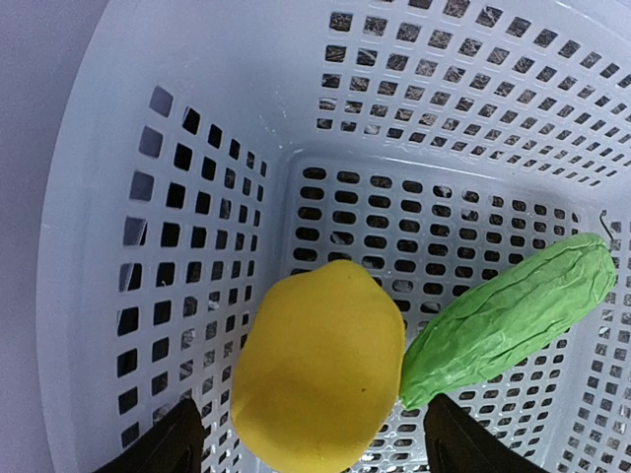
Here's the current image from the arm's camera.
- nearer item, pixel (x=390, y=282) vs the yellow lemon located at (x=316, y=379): The yellow lemon located at (x=316, y=379).
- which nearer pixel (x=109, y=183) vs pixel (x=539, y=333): Pixel (x=109, y=183).
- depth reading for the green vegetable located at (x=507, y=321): 11.5 cm.
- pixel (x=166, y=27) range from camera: 6.2 cm.
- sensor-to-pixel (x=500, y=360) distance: 11.6 cm.
